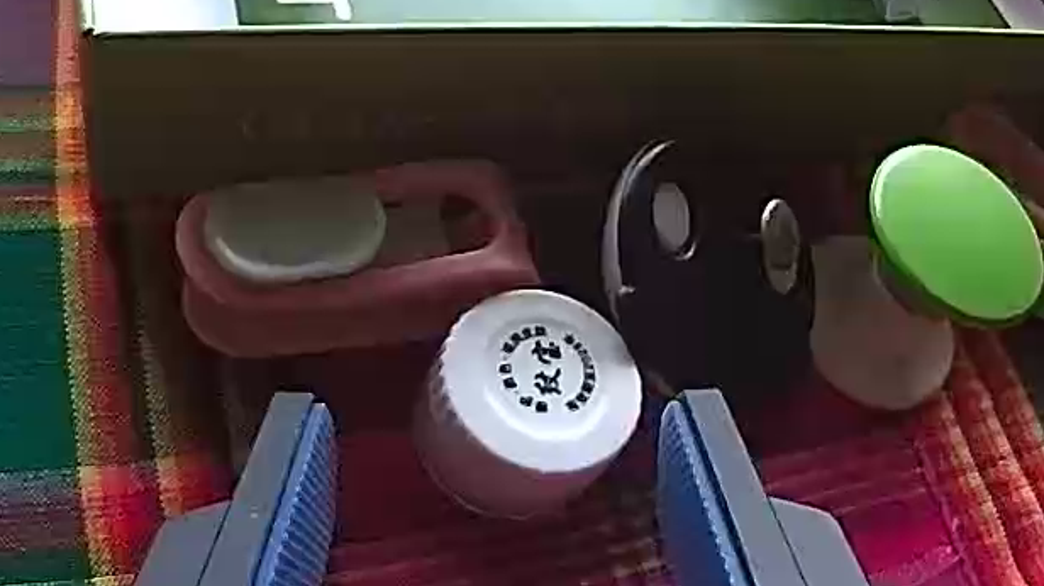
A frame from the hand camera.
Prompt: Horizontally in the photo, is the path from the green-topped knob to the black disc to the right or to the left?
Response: left

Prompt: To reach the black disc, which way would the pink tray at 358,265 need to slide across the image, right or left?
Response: right

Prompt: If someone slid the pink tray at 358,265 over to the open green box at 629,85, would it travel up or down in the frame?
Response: up

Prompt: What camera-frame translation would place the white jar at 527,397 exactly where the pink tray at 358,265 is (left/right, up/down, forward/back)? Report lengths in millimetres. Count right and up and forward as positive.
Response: [-21, 16, 2]

